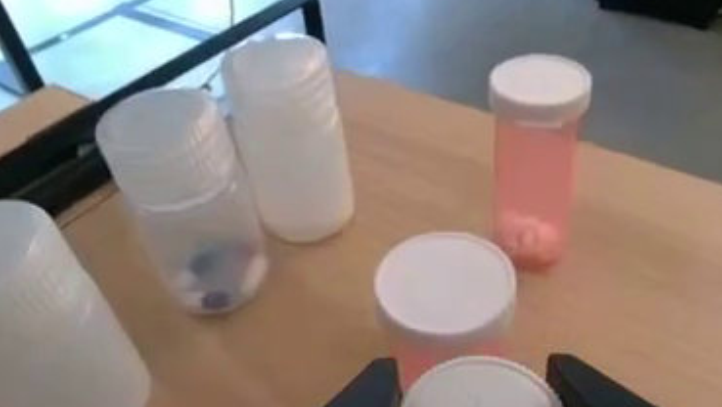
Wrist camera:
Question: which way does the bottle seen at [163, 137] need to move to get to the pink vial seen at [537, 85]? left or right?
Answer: Right

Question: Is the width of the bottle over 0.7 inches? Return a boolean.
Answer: True

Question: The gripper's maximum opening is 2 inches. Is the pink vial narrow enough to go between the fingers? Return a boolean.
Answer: True

